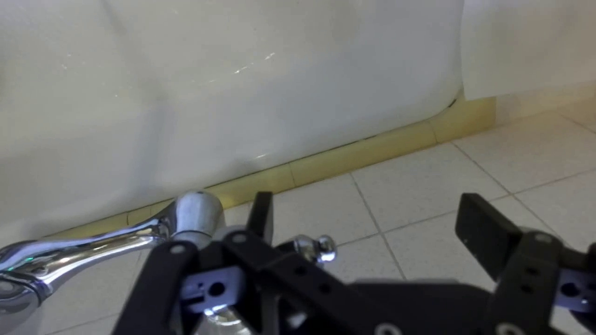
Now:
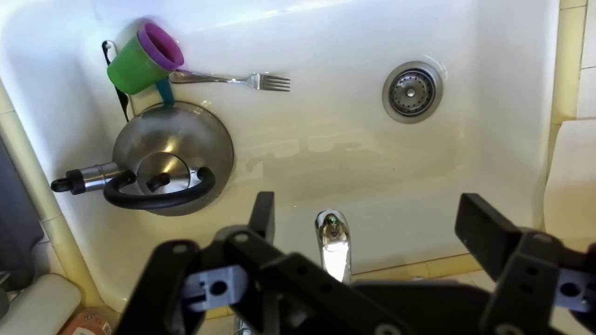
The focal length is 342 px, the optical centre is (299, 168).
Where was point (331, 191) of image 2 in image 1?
[165, 76]
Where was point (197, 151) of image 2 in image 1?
out of view
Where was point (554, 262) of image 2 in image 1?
on the gripper
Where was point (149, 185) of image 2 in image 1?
out of view
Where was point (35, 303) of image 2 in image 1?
out of view
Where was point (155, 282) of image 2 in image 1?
on the gripper
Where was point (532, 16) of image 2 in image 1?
out of view
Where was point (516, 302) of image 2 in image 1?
on the gripper
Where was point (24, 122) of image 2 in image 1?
out of view
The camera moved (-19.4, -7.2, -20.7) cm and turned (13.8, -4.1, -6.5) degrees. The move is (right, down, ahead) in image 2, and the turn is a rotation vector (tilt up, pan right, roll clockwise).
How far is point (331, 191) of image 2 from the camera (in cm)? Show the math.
In image 1: (165, 76)
Lens distortion: small
Corrected for the turn = (165, 76) rotated by (-13.8, 4.1, 6.5) degrees = (203, 149)
Parallax in x = 203 - 331 = -128 px
Pixels from centre = 203 - 299 = -96 px
Depth = (focal length * move right - pixels from centre * move ahead) / parallax = (342 * (-19.4) - (-96) * (-20.7)) / (-128) = (-6634.8 - 1987.2) / (-128) = -8622 / (-128) = 67.4 cm
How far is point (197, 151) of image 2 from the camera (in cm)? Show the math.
In image 1: out of view, so can't triangulate
Depth ≈ 54.9 cm
